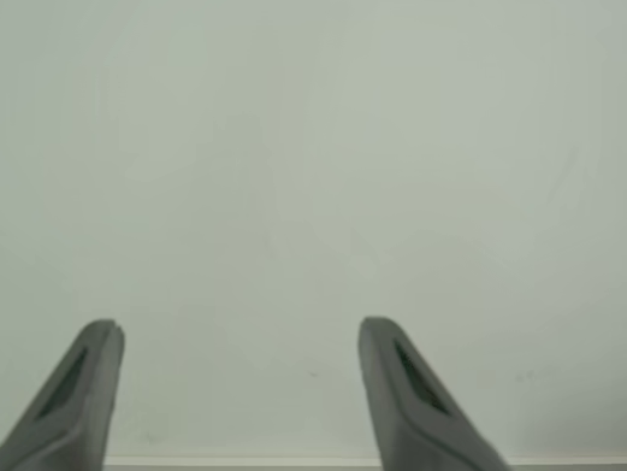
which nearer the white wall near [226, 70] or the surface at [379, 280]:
the white wall near [226, 70]
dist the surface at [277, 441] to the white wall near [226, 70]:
47 centimetres
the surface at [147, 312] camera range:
65 centimetres
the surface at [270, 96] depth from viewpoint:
60 centimetres
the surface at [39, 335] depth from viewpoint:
64 centimetres
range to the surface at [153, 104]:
58 centimetres
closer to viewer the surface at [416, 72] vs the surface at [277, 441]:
the surface at [416, 72]
